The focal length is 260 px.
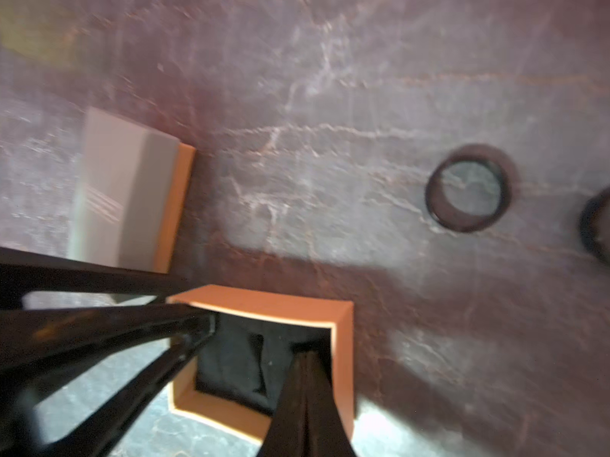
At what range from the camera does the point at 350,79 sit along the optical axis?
0.332 feet

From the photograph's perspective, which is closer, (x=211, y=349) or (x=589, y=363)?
(x=589, y=363)

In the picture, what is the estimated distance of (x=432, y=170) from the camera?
0.09 m

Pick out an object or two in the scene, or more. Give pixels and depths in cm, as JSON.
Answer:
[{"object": "box", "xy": [342, 356], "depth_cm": 9.0}]

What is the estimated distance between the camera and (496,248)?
85 millimetres

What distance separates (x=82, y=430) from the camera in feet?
0.29

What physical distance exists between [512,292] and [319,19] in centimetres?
11.9

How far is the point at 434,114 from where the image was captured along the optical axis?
0.09 m

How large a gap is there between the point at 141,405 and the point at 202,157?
0.10 meters

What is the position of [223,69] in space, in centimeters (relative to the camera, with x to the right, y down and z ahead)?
(-4.1, -7.4, 12.7)

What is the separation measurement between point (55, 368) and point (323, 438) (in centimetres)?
7.2

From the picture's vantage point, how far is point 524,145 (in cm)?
8.0

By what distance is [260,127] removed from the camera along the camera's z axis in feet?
0.39

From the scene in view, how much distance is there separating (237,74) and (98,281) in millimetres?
108

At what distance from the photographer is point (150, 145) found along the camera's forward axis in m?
0.11

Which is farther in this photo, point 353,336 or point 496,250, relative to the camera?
point 353,336

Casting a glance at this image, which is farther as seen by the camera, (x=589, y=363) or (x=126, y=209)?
(x=126, y=209)

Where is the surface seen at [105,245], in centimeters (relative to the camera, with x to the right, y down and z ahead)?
(-9.8, 0.7, 12.4)
